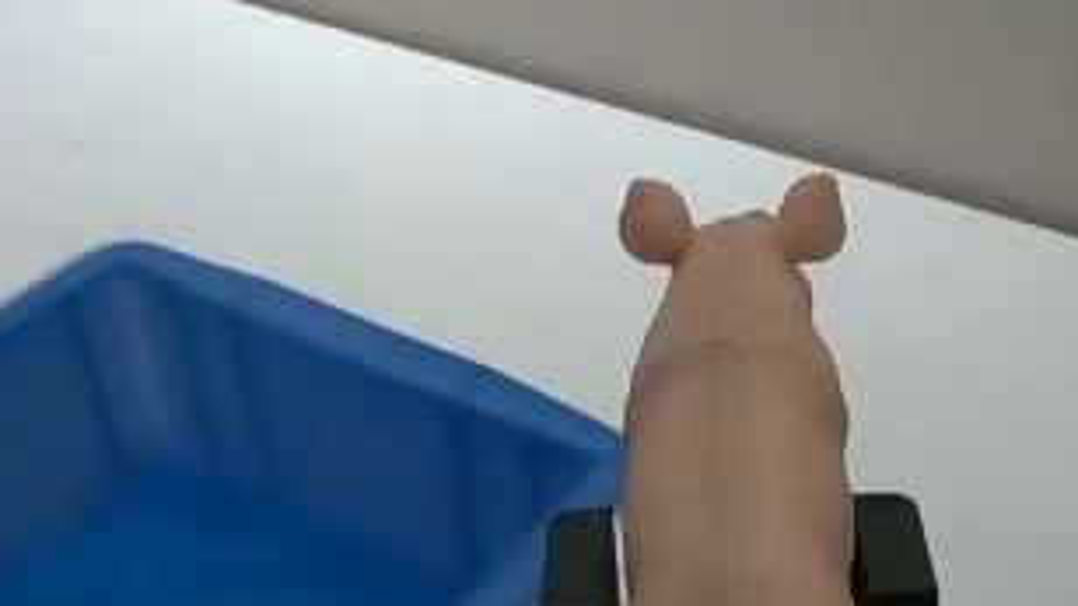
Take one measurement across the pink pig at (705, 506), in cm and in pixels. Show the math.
True size ≈ 2.6 cm
Endpoints: (624, 510), (847, 501)
Size in pixels = √((847 - 624)² + (510 - 501)²) = 223 px
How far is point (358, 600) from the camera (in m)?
0.369
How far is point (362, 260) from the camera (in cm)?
50.6
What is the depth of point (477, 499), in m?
0.351
